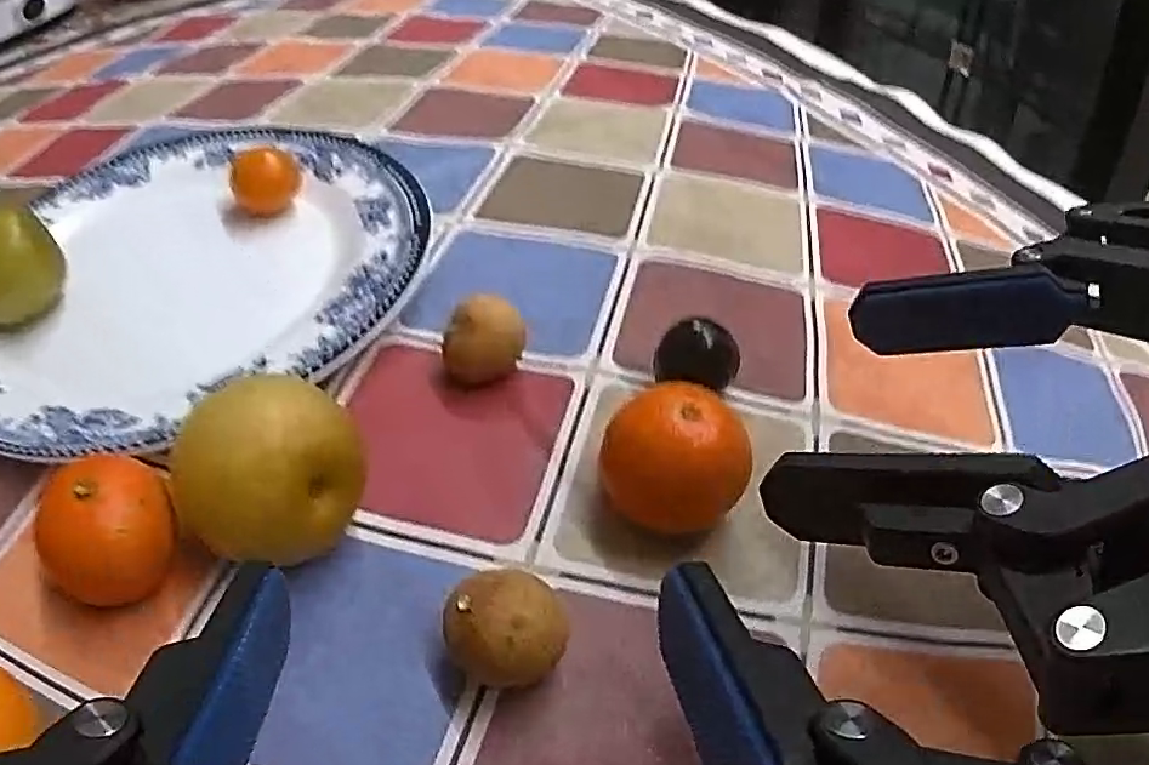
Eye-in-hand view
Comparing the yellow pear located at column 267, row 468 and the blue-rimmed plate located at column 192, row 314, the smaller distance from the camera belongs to the yellow pear.
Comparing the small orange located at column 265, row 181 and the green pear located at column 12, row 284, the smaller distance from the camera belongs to the green pear.
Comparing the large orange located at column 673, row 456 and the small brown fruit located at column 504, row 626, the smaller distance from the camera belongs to the small brown fruit.
